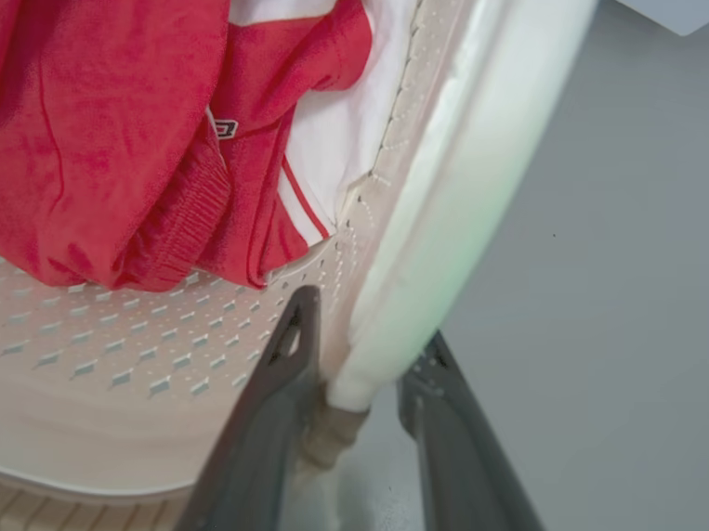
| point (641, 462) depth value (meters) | 0.388 |
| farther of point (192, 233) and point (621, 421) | point (621, 421) |
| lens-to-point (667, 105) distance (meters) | 0.392 |
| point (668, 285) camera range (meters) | 0.391 |
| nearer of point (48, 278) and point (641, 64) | point (48, 278) |
